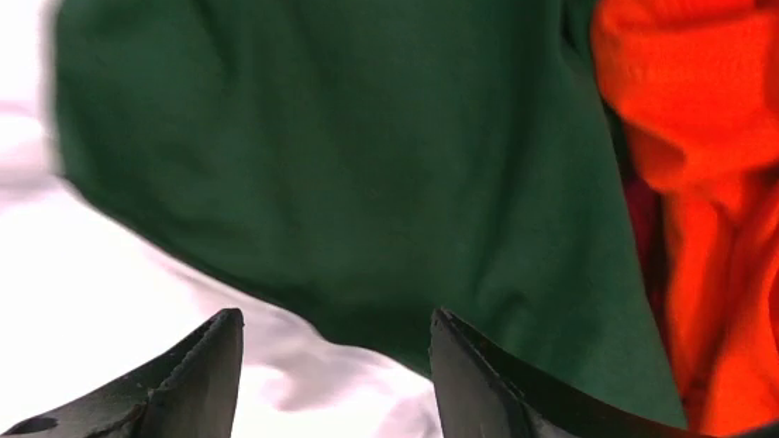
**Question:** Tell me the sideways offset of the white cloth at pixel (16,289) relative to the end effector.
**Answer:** 5.2 in left

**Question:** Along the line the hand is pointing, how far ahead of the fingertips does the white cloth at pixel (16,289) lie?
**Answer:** 2.2 in

